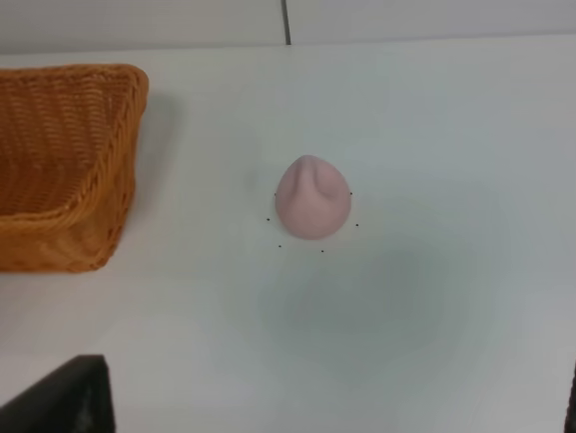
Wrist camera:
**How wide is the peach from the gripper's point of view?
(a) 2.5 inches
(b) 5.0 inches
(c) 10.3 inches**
(a) 2.5 inches

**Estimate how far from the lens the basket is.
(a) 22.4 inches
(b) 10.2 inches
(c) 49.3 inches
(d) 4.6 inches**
(a) 22.4 inches

